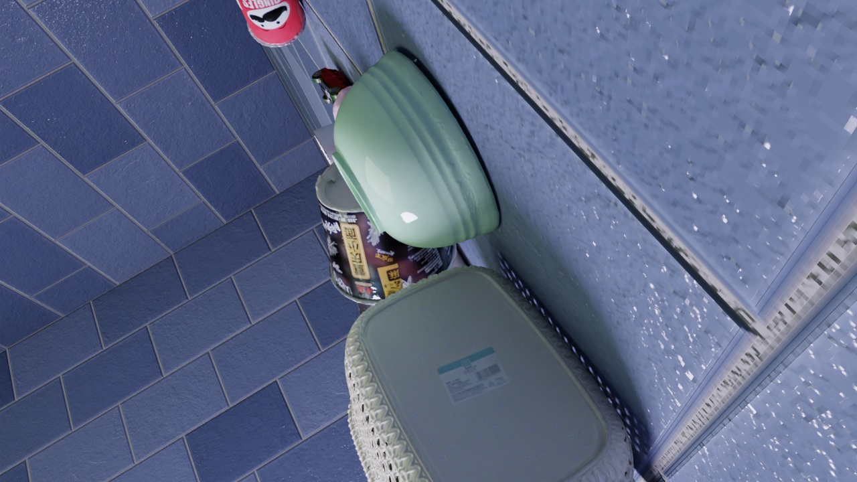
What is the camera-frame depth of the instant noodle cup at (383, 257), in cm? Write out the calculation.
Edges: (318, 178), (450, 267)
True size across the view ≈ 16.0 cm
Apparent size = √((450 − 318)² + (267 − 178)²) = 159 px
Focal length ≈ 610 px
Distance = focal length × true size ÷ apparent size = 610 × 16.0 ÷ 159 = 61.4 cm
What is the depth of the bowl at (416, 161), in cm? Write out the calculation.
Edges: (383, 54), (487, 233)
True size across the view ≈ 15.0 cm
Apparent size = √((487 − 383)² + (233 − 54)²) = 207 px
Distance = focal length × true size ÷ apparent size = 610 × 15.0 ÷ 207 = 44.2 cm
